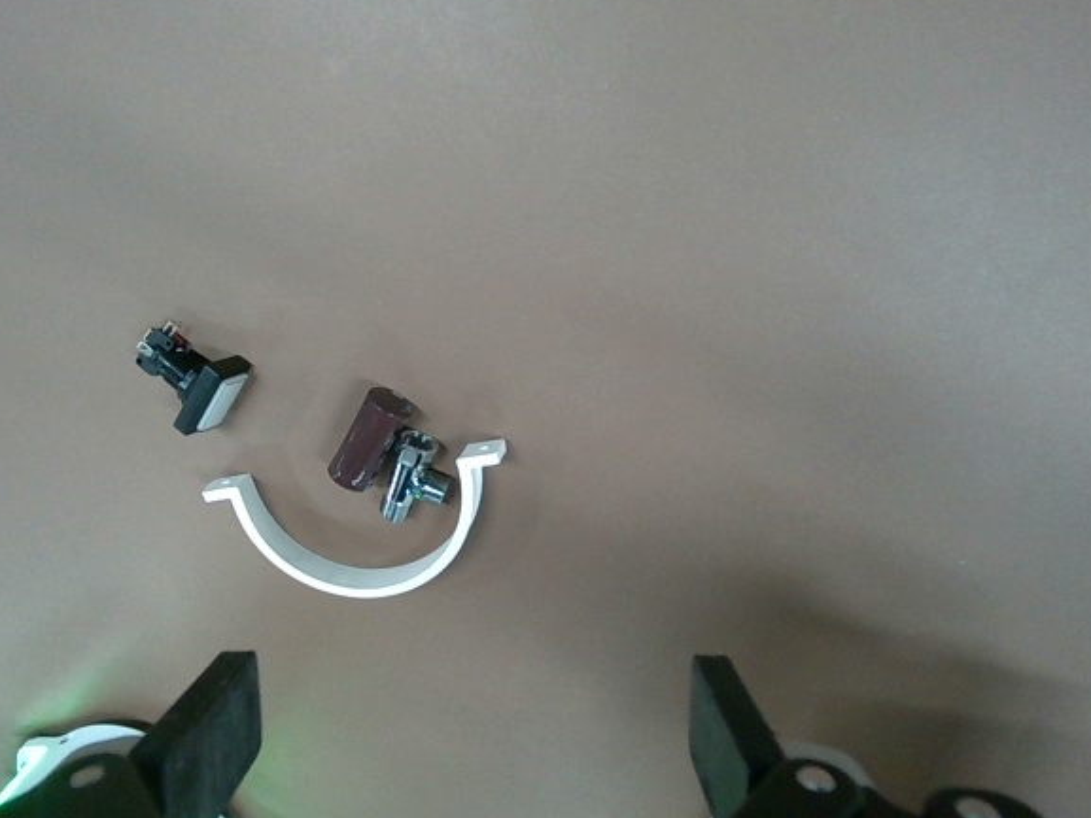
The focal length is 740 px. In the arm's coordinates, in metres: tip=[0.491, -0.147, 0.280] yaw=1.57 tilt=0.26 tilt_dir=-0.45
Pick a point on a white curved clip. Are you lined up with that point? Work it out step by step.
White curved clip: pixel (335, 579)
Where the gripper would land: (556, 370)
Gap right in the image ≈ -0.147 m
Gap up in the image ≈ -0.141 m
Image right, in the arm's axes = (cos(yaw), sin(yaw)) = (cos(1.57), sin(1.57)) = (0.001, 1.000)
Image up, in the arm's axes = (-sin(yaw), cos(yaw)) = (-1.000, 0.001)
Move = gap right × image right + gap up × image up = -0.147 × (0.001, 1.000) + (-0.141) × (-1.000, 0.001) = (0.141, -0.147) m
Goal = tip + move = (0.491, -0.147) + (0.141, -0.147) = (0.632, -0.294) m
Length of the move = √(0.141² + (-0.147)²) = 0.204 m
Lined up (within 0.02 m)? 0.204 ≥ 0.02, so no
